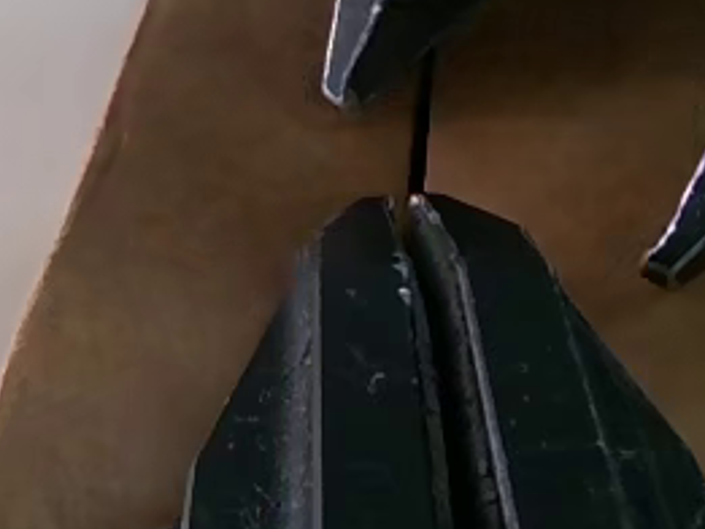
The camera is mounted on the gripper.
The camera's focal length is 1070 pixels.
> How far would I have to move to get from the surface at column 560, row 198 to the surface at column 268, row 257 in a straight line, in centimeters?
About 3.1 centimeters.
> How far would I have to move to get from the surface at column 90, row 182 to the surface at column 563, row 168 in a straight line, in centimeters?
About 4.9 centimeters.
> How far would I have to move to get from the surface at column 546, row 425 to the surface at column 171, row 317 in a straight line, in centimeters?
About 4.2 centimeters.
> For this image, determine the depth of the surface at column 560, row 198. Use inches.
About 4.4 inches.
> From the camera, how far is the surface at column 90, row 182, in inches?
About 4.1 inches.
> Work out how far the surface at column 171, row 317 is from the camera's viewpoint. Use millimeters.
About 96 millimeters.
